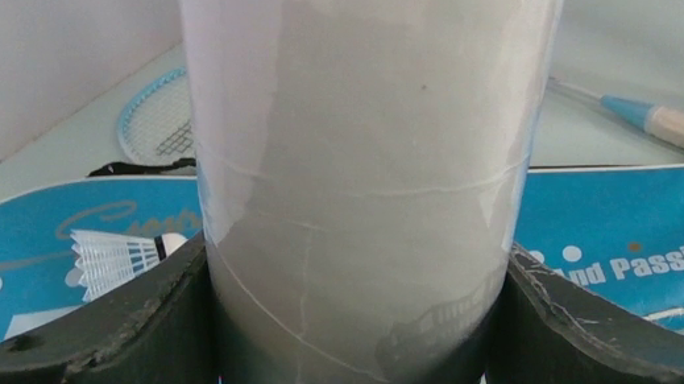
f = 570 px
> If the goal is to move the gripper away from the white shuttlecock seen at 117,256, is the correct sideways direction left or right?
right
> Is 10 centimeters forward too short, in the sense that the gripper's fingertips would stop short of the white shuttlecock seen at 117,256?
yes
